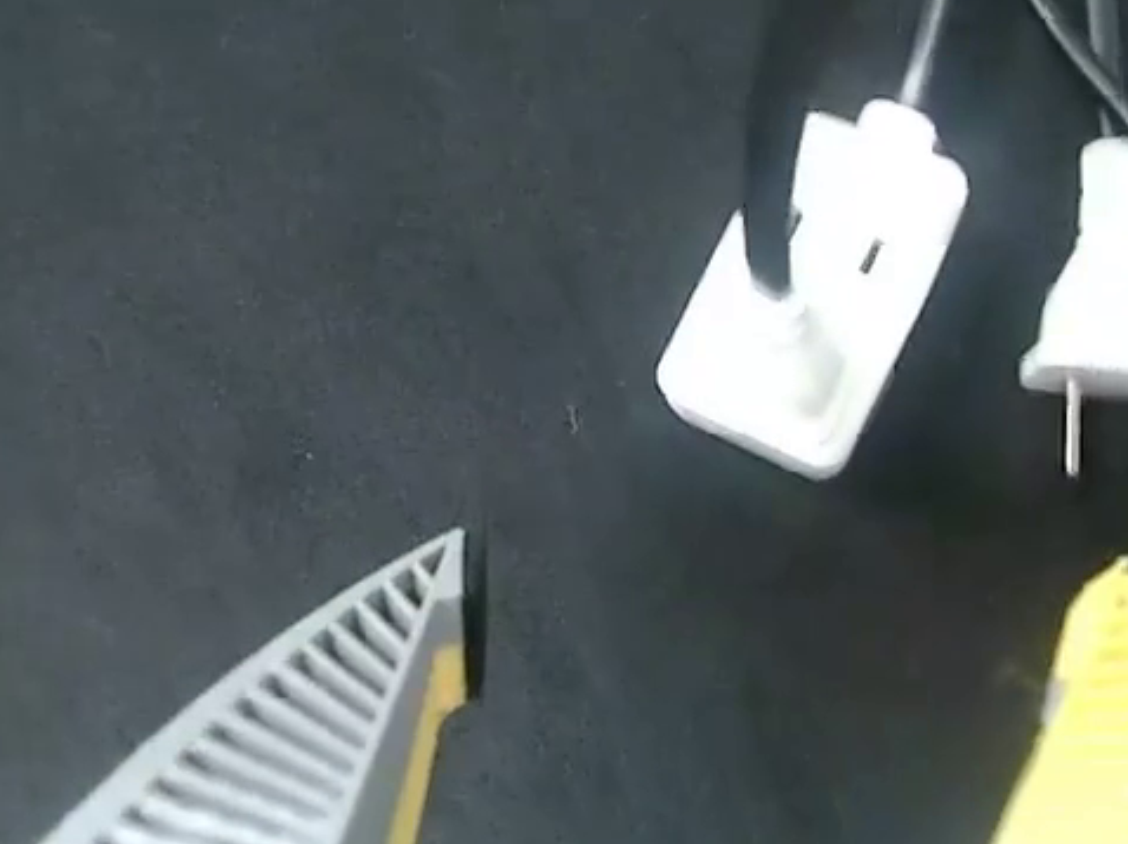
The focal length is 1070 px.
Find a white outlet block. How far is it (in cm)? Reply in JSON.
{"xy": [815, 302], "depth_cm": 15.6}
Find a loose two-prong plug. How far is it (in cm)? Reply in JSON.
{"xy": [1119, 314], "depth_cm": 15.0}
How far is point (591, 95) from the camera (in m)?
0.177
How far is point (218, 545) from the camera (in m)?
0.179
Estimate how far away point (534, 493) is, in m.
0.171
